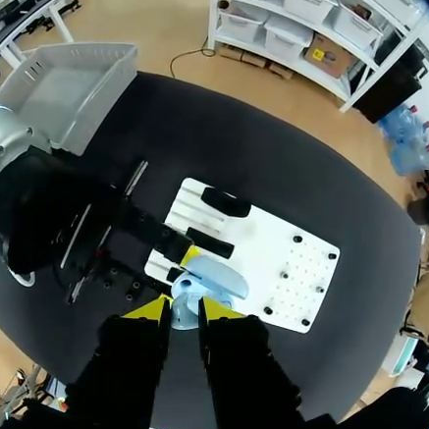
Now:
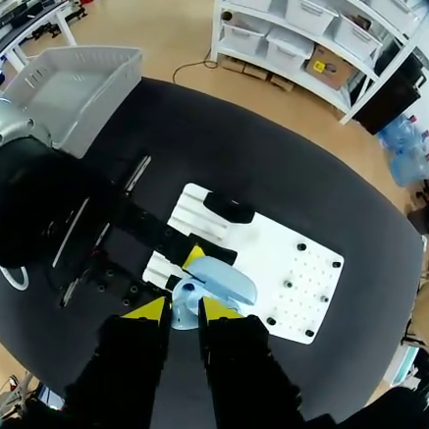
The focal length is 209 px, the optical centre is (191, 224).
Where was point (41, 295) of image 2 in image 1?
[49, 292]
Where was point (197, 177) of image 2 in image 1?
[195, 172]
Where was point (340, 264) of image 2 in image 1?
[336, 256]
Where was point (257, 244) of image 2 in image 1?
[254, 237]
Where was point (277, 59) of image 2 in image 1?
[275, 47]
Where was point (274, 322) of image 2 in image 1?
[271, 311]
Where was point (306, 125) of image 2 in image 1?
[305, 113]
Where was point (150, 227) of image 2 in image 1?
[149, 228]
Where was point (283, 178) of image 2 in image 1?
[279, 171]
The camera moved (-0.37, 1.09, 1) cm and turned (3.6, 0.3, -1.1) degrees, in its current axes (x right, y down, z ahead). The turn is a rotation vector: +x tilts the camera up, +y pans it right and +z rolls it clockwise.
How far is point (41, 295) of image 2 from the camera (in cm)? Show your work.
Same point in image 1: (49, 292)
Lens distortion: too large to triangulate
Depth ~ 27.9 cm
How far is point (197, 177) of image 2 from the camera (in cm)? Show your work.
Same point in image 1: (195, 172)
Lens distortion: small
Corrected for the turn = (195, 172) rotated by (-3.6, -0.3, 1.1) degrees = (195, 186)
Parallax in y = 186 - 177 = 9 px, too small to triangulate
Depth ~ 31.1 cm
